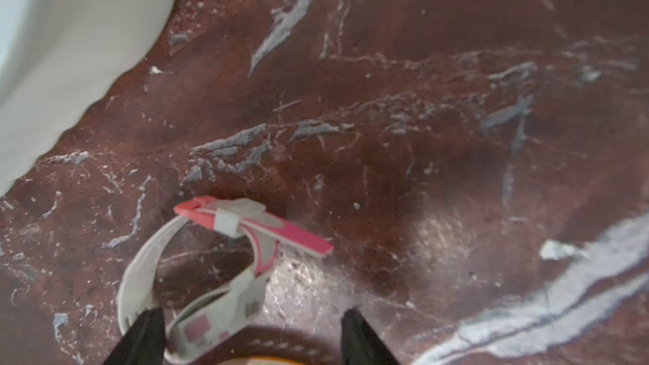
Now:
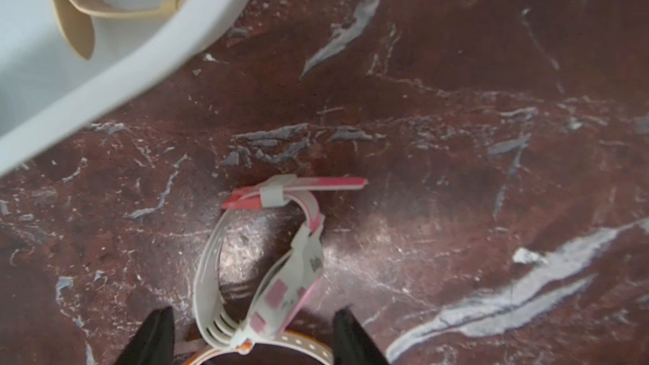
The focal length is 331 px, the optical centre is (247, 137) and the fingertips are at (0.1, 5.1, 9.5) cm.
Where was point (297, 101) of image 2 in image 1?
[250, 101]
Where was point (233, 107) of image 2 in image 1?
[186, 119]
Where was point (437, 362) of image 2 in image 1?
out of view
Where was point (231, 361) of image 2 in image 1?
out of view
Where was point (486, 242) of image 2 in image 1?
[501, 238]
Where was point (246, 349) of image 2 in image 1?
out of view
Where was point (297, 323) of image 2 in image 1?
[293, 349]
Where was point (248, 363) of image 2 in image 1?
out of view
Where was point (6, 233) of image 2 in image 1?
[4, 273]
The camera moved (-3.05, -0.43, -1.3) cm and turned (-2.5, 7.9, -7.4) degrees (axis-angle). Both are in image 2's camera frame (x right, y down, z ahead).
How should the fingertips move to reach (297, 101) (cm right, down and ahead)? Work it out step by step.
Match in image 1: (250, 101)
Lens distortion: small
With the camera's turn undone = (250, 101) rotated by (2.5, -7.9, 7.4) degrees = (210, 84)
Disparity in x = 210 - 297 = -87 px
Pixels from centre = 210 - 247 = -37 px
Depth = (focal length * move right - pixels from centre * move ahead) / disparity = (331 * (-3.05) - (-37) * (-1.3)) / (-87) = (-1009.55 - 48.1) / (-87) = -1057.65 / (-87) = 12.2 cm
Right of the camera = (x - centre x) * depth / focal length = (297 - 247) * 12.2 / 331 = 1.8 cm
Down from the camera = (y - centre y) * depth / focal length = (101 - 137) * 12.2 / 331 = -1.3 cm
Offset = (right, down, depth) - fingertips = (1.8, -1.3, 12.2) - (0.1, 5.1, 9.5) = (1.7, -6.4, 2.7) cm
Is that point where the fingertips would close? no
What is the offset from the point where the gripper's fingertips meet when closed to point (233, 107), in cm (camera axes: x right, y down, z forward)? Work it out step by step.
Match in image 1: (186, 119)
Lens distortion: small
With the camera's turn undone = (186, 119) rotated by (2.5, -7.9, 7.4) degrees = (141, 93)
Disparity in x = 141 - 233 = -92 px
Pixels from centre = 141 - 247 = -106 px
Depth = (focal length * move right - pixels from centre * move ahead) / disparity = (331 * (-3.05) - (-106) * (-1.3)) / (-92) = (-1009.55 - 137.8) / (-92) = -1147.35 / (-92) = 12.5 cm
Right of the camera = (x - centre x) * depth / focal length = (233 - 247) * 12.5 / 331 = -0.5 cm
Down from the camera = (y - centre y) * depth / focal length = (107 - 137) * 12.5 / 331 = -1.1 cm
Offset = (right, down, depth) - fingertips = (-0.5, -1.1, 12.5) - (0.1, 5.1, 9.5) = (-0.6, -6.2, 3.0) cm
Is that point where the fingertips would close? no
